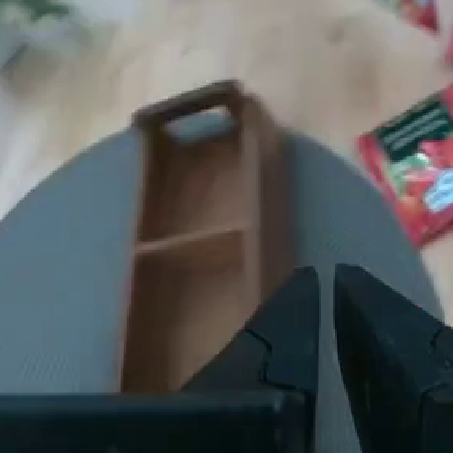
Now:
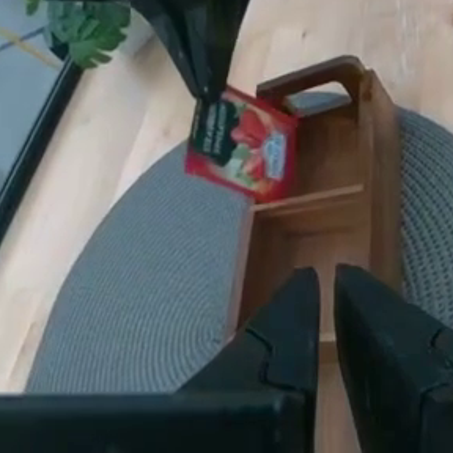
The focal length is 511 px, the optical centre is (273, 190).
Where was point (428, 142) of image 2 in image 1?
[316, 166]
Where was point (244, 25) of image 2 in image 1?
[120, 41]
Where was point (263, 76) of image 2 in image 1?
[142, 100]
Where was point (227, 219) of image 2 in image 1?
[109, 256]
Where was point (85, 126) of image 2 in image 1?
out of view
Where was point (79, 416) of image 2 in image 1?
on the gripper
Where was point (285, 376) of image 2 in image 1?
on the gripper
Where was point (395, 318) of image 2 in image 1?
on the gripper
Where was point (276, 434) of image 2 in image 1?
on the gripper
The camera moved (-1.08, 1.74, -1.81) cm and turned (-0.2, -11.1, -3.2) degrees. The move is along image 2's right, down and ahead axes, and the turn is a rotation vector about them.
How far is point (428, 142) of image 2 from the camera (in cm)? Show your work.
Match in image 1: (316, 166)
Lens distortion: small
Corrected for the turn = (316, 166) rotated by (0.2, 11.1, 3.2) degrees = (420, 169)
Parallax in y = 169 − 142 = 27 px
Pixels from centre = 169 − 190 = -21 px
Depth = (focal length × move down − pixels from centre × move ahead) ÷ parallax = (511 × 1.74 − (-21) × (-1.81)) ÷ 27 = (889.14 − 38.01) ÷ 27 = 851.13 ÷ 27 = 31.5 cm
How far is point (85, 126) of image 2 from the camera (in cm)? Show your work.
Match in image 1: out of view, so can't triangulate
Estimated depth ≈ 55.9 cm
